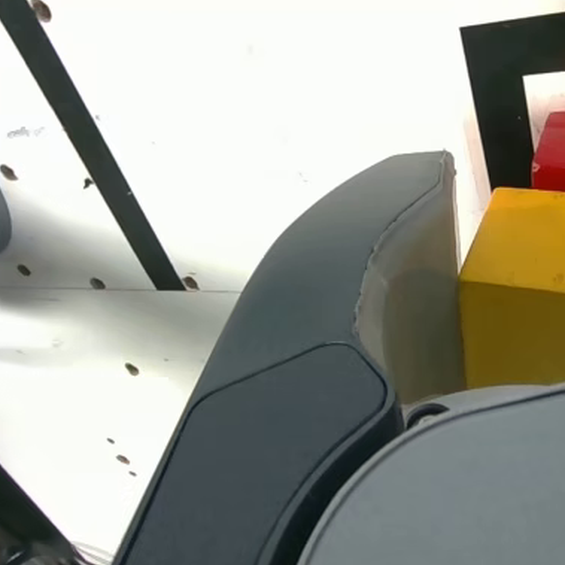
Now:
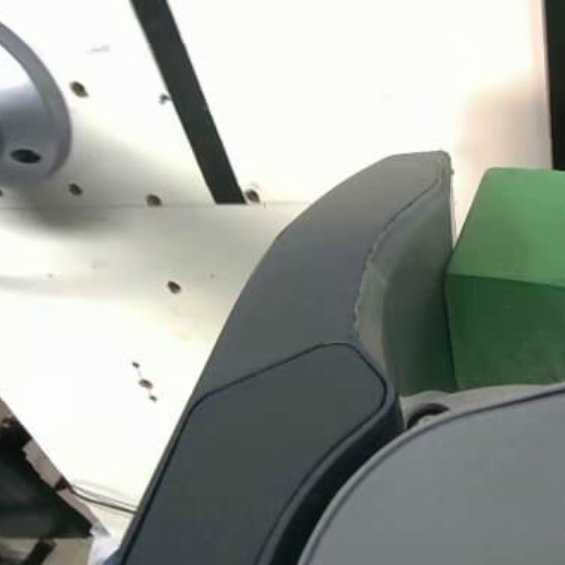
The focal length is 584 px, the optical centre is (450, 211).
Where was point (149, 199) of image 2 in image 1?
[93, 282]
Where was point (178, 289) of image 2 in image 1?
[136, 371]
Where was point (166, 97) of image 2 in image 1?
[90, 181]
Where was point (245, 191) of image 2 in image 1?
[182, 277]
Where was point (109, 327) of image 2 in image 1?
[79, 402]
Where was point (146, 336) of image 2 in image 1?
[115, 413]
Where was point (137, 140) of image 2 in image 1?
[71, 224]
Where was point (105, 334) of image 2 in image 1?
[76, 409]
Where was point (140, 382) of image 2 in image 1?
[118, 457]
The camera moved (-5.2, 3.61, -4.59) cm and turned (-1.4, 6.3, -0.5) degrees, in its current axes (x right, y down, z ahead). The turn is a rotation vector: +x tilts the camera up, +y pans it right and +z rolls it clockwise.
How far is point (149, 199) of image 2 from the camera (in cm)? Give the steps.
In image 1: (93, 282)
Lens distortion: small
Without the rotation = (93, 282) rotated by (1.4, -6.3, 0.5) degrees = (-1, 269)
Parallax in x = -1 − 149 = -150 px
Pixels from centre = -1 − 450 = -451 px
Depth = (focal length × move right − pixels from centre × move ahead) ÷ parallax = (584 × (-5.2) − (-451) × (-4.59)) ÷ (-150) = (-3036.8 − 2070.09) ÷ (-150) = -5106.89 ÷ (-150) = 34.0 cm
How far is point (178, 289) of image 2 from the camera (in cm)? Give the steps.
In image 1: (136, 371)
Lens distortion: small
Without the rotation = (136, 371) rotated by (1.4, -6.3, 0.5) degrees = (49, 363)
Parallax in x = 49 − 178 = -129 px
Pixels from centre = 49 − 450 = -401 px
Depth = (focal length × move right − pixels from centre × move ahead) ÷ parallax = (584 × (-5.2) − (-401) × (-4.59)) ÷ (-129) = (-3036.8 − 1840.59) ÷ (-129) = -4877.39 ÷ (-129) = 37.8 cm
